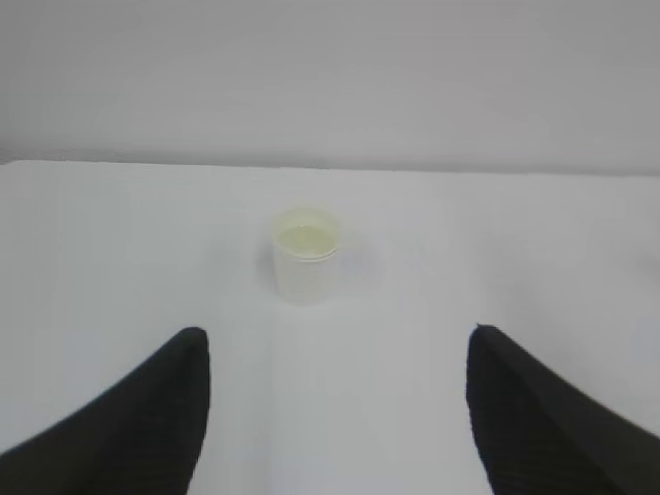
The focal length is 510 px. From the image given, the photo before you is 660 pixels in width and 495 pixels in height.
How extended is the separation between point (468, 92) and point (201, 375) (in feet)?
1.981

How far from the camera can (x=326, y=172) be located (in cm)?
70.0

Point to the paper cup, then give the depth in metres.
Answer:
(306, 255), 0.464 metres

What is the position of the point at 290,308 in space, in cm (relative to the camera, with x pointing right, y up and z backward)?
(-4.1, -8.0, -51.9)

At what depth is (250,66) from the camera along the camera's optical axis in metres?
0.607

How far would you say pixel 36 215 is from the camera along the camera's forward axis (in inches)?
23.13

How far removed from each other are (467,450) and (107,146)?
22.46 inches

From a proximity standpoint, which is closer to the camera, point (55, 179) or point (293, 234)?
point (293, 234)

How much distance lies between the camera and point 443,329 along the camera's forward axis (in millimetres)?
518

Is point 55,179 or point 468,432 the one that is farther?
point 55,179

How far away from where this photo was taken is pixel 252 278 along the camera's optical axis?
0.545 m

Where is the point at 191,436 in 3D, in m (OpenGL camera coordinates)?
(-0.029, -0.043, -0.106)

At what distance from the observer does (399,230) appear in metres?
0.626

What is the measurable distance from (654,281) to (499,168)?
244 mm

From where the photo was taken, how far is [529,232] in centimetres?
64.4

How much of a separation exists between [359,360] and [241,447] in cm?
13.2

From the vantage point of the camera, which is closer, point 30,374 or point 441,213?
point 30,374

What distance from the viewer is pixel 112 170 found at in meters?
0.661
